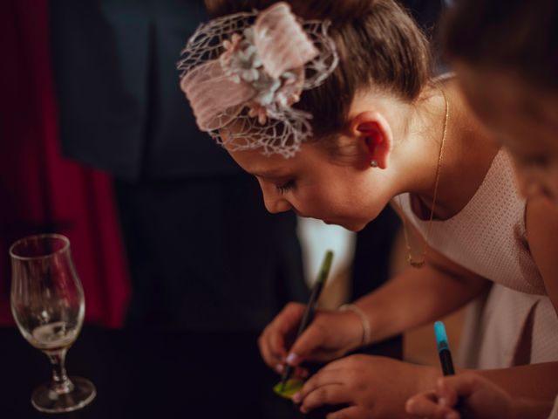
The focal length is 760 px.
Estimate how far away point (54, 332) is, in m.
0.98
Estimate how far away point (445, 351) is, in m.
0.91
